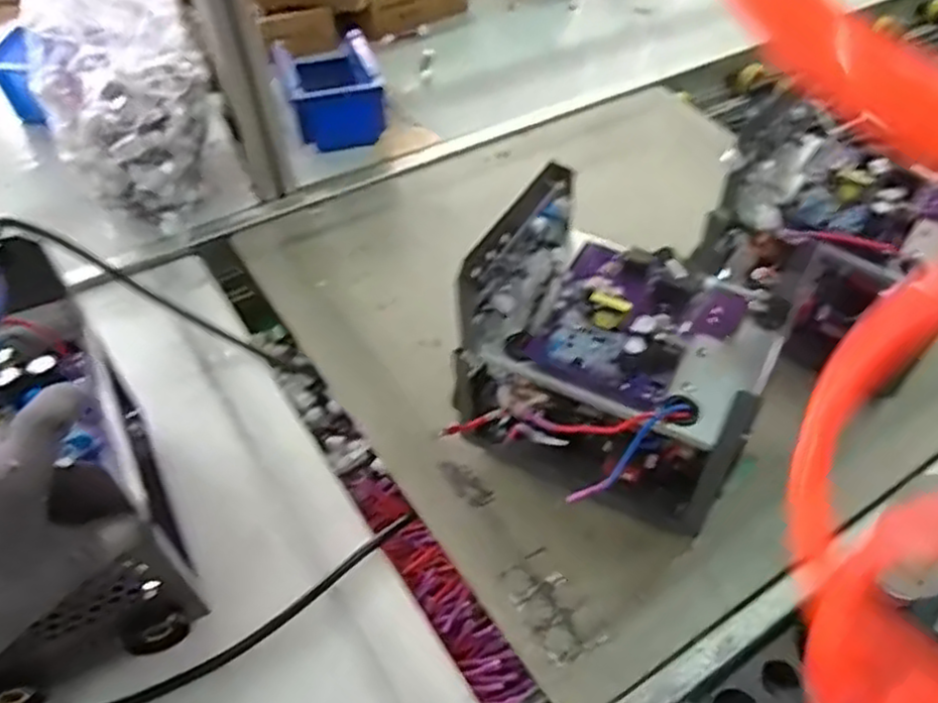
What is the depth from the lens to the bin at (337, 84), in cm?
87.7
